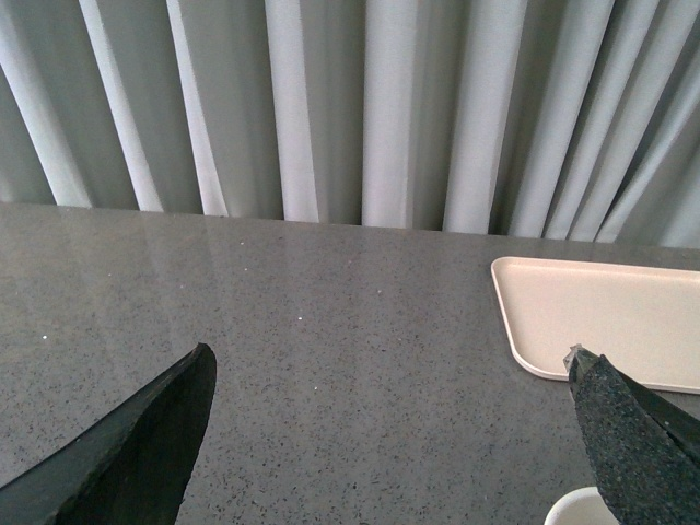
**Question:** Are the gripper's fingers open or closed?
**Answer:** Open, spread wide apart

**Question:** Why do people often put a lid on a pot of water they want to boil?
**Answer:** The lid traps heat, so the water boils sooner.

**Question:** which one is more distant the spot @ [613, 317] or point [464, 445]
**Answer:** As for the spot @ [613, 317] and point [464, 445], the farther away is the spot @ [613, 317].

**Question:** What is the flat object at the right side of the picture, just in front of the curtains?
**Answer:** A pale peach tray

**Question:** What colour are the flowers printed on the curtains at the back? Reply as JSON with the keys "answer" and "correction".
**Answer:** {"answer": null, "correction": "The curtains are plain grey, with no flowers printed on them."}

